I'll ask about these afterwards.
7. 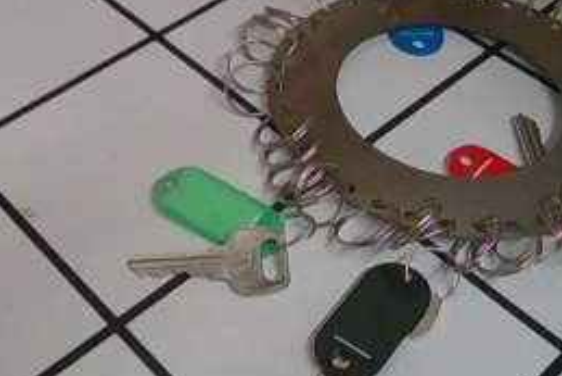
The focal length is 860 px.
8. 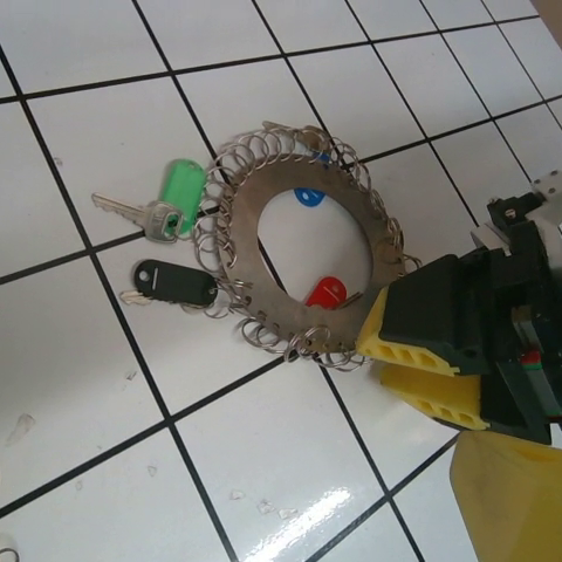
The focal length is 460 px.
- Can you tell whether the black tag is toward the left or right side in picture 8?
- Left.
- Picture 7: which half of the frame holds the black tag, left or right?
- Right.
